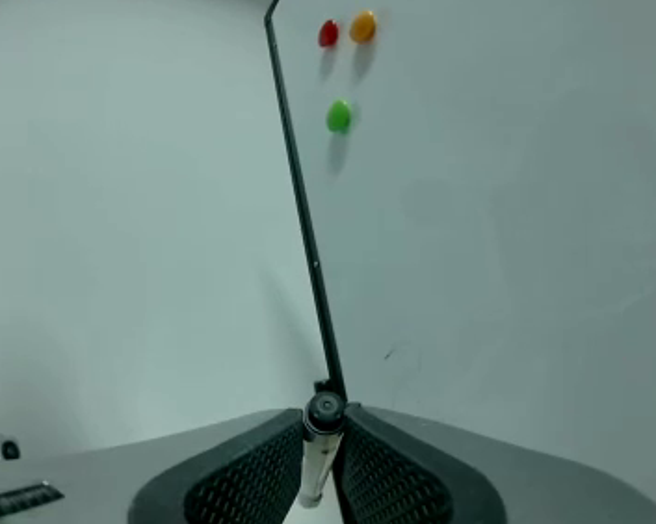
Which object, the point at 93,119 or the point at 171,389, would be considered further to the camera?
the point at 93,119

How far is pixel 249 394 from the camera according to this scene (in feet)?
2.054

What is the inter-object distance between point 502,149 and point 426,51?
3.58 inches

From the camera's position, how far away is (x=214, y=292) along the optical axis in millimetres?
662

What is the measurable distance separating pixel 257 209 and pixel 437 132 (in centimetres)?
70.9

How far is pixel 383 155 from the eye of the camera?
0.646ft

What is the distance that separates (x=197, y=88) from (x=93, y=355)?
873 mm

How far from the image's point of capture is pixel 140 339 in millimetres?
535

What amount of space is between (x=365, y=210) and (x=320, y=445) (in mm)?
166

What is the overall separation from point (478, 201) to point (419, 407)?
0.141 m

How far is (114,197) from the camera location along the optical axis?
0.589 metres

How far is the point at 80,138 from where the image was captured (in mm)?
571

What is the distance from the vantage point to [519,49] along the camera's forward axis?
10.8 cm

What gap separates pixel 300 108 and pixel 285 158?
2.194ft

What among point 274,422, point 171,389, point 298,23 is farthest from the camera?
point 171,389

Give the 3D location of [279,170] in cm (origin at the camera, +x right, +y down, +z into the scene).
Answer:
(-16.0, -30.6, 90.1)

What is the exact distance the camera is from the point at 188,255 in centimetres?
65.4

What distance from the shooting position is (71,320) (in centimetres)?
46.4

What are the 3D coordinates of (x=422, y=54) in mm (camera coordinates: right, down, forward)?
(64, -139, 159)

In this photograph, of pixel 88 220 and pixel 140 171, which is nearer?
pixel 88 220

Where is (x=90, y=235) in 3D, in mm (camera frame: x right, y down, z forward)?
(-551, -63, 535)

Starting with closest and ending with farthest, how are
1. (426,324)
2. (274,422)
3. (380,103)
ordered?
(274,422)
(426,324)
(380,103)
